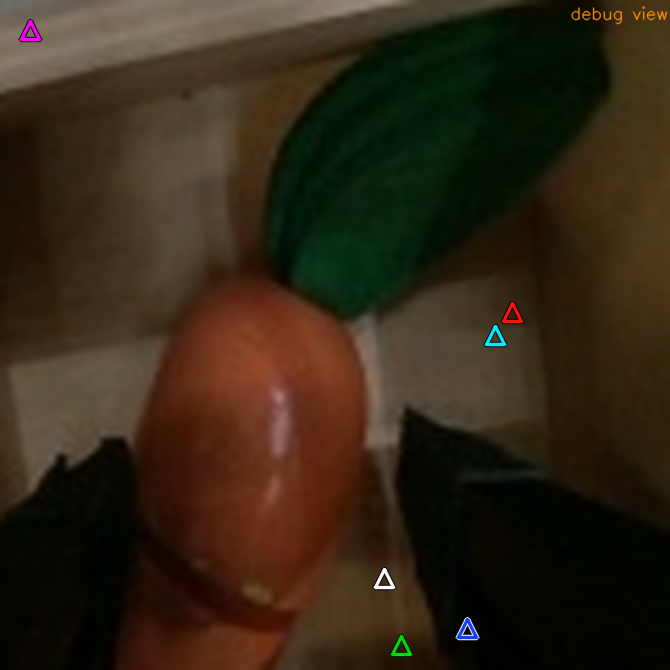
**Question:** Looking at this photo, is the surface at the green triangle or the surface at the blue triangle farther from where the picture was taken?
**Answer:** surface at the green triangle

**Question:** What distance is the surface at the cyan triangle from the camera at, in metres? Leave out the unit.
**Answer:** 0.172

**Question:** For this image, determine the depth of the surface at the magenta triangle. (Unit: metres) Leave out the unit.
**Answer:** 0.083

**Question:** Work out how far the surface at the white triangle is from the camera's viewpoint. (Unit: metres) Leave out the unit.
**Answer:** 0.175

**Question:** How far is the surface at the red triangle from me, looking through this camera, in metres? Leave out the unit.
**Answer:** 0.172

